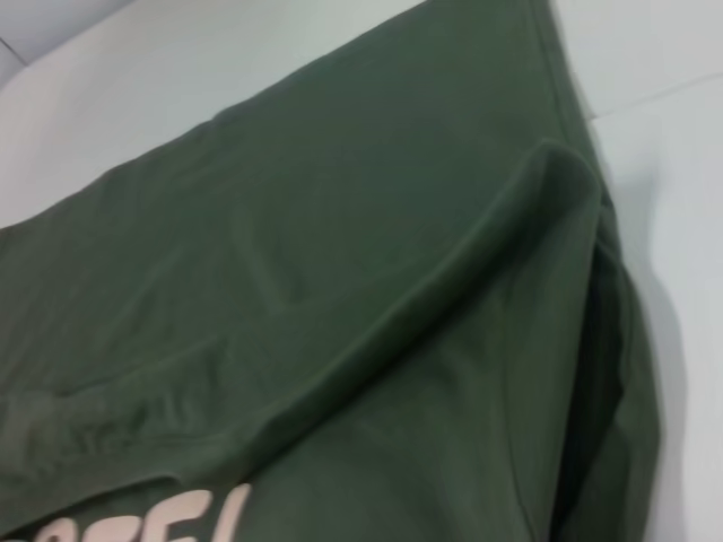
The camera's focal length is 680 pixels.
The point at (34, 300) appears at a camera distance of 0.53 metres.
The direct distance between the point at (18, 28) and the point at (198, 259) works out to 0.82 metres.
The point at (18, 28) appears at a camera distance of 1.04 metres.
